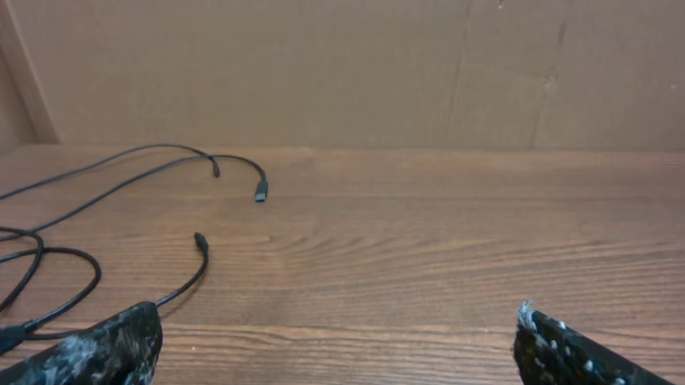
Between the cardboard wall at (343, 61) and point (622, 345), the one more in the foreground is point (622, 345).
From the look of it, point (183, 84) is 0.574 m from the camera.
Along the optical axis, point (367, 230) lies beyond point (275, 337) by 0.125 m.
